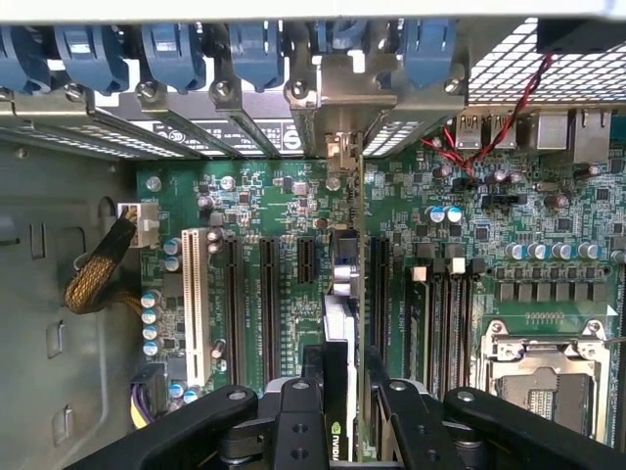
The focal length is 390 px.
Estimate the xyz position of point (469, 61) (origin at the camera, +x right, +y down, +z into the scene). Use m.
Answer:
(0.042, -0.048, 0.103)

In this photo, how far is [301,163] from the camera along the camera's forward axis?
0.21 m

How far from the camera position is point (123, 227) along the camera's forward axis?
0.17 meters

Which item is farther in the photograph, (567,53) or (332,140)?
(332,140)

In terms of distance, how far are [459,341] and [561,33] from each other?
17.6cm

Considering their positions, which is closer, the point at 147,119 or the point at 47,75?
the point at 47,75

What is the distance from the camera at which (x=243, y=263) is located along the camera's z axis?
0.21 m

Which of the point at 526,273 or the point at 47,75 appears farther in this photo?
the point at 526,273

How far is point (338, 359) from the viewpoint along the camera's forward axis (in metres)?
0.14

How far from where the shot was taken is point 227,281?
0.21 metres

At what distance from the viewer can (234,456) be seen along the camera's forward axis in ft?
0.33

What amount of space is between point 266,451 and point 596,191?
0.22 meters

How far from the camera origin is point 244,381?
22.0cm

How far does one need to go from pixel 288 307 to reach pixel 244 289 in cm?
2.7

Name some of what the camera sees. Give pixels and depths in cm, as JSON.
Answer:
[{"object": "gpu", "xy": [339, 324], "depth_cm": 14.2}, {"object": "motherboard", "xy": [265, 196], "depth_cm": 21.3}]

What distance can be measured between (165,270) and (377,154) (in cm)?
13.1

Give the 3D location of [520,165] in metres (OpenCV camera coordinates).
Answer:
(0.113, -0.040, 0.209)

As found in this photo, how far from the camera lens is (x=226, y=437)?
3.88 inches
